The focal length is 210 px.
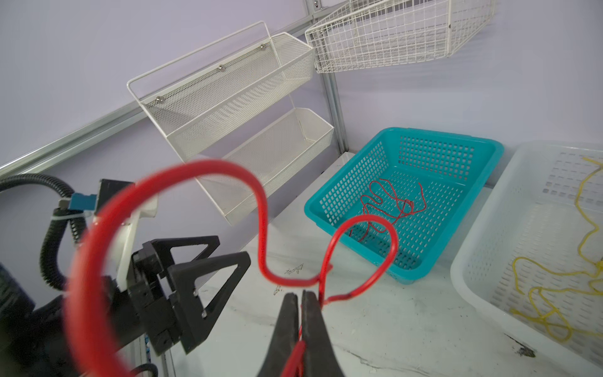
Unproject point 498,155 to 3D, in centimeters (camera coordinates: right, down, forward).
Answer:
(37.7, -4.7, 39.5)

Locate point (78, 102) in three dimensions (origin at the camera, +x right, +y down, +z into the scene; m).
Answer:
(-0.371, -0.126, 0.357)

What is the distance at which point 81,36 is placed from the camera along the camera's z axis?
33.8 cm

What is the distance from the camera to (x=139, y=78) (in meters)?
0.379

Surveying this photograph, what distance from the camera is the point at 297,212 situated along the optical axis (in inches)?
24.60

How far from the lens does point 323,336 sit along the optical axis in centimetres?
6.8

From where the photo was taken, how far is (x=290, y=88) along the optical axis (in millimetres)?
449

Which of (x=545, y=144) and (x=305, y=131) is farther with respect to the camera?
(x=305, y=131)

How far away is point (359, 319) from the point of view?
1.229ft

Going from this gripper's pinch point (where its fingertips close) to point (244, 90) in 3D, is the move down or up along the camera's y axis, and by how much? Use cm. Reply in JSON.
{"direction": "up", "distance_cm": 19.9}

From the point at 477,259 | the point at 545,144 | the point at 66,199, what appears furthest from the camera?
the point at 545,144

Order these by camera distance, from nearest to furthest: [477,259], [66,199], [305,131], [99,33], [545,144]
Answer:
1. [66,199]
2. [477,259]
3. [99,33]
4. [545,144]
5. [305,131]

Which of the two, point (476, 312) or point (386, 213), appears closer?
point (476, 312)

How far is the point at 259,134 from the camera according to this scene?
0.551 metres

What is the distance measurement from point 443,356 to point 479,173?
34.0 centimetres

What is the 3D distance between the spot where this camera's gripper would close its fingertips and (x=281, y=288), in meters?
0.411

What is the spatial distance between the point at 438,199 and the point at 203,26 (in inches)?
24.49

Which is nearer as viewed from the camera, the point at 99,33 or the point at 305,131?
the point at 99,33

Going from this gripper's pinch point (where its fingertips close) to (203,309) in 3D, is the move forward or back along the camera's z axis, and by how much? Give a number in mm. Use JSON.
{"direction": "forward", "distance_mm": 90}

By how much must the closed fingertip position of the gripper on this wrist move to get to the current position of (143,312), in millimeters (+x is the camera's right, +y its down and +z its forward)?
(-124, 48, 76)

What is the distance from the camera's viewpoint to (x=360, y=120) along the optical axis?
68.9 centimetres

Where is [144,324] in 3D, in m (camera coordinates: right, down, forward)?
(-0.123, 0.108, 0.171)

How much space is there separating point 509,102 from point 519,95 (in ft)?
0.054

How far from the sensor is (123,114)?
1.263 ft

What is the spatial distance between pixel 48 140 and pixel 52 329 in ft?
1.111

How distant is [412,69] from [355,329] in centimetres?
52.2

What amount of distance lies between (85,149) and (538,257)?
77.8 cm
